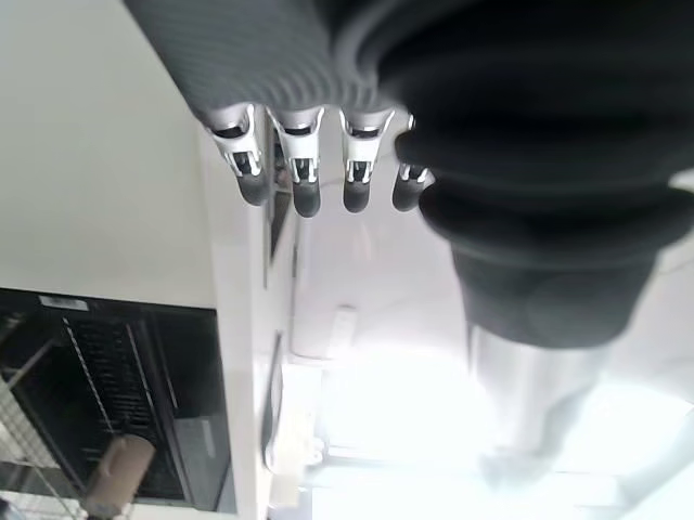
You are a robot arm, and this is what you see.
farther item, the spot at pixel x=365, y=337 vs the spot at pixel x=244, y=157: the spot at pixel x=365, y=337
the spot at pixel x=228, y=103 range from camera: 77mm
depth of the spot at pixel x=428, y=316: 1092mm
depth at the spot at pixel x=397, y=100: 60mm
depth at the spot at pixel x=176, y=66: 70mm
